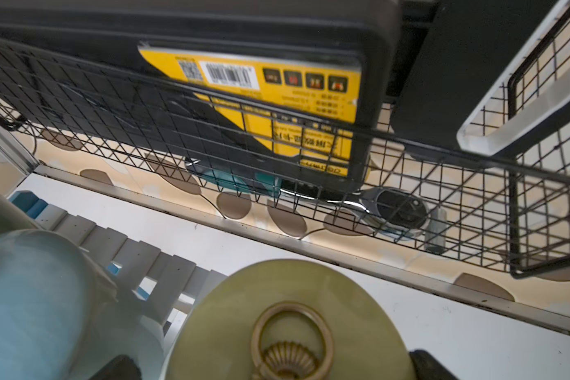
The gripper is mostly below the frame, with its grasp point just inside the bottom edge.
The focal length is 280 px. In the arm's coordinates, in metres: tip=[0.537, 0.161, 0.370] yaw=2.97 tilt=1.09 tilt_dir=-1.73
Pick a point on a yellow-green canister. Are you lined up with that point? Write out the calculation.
Yellow-green canister: pixel (290, 357)
Going straight down, the gripper lands at: (267, 371)
Error right in the image ≈ 0.007 m
Error up in the image ≈ -0.001 m
Image right, in the arm's axes = (cos(yaw), sin(yaw)) = (cos(2.97), sin(2.97)) = (-0.985, 0.171)
Image up, in the arm's axes = (-sin(yaw), cos(yaw)) = (-0.171, -0.985)
Move = error right * image right + error up * image up = 0.007 * (-0.985, 0.171) + (-0.001) * (-0.171, -0.985) = (-0.007, 0.002) m
Target = tip + move = (0.537, 0.161) + (-0.007, 0.002) = (0.530, 0.163) m
Distance to move = sqrt((-0.007)^2 + 0.002^2) = 0.007 m
Lined up (within 0.02 m)? 0.007 < 0.02, so yes
